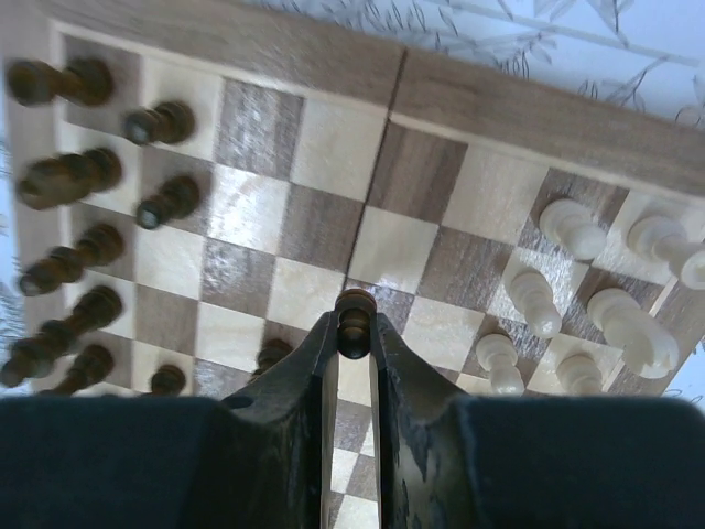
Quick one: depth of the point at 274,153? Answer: ~15.8 cm
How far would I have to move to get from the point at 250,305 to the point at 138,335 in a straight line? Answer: ~5.9 cm
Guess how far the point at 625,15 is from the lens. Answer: ~15.2 cm
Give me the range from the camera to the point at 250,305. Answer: ~18.5 cm
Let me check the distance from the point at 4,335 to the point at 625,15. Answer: ~33.2 cm
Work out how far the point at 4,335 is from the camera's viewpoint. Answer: ~24.0 cm
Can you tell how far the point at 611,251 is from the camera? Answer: ~16.0 cm
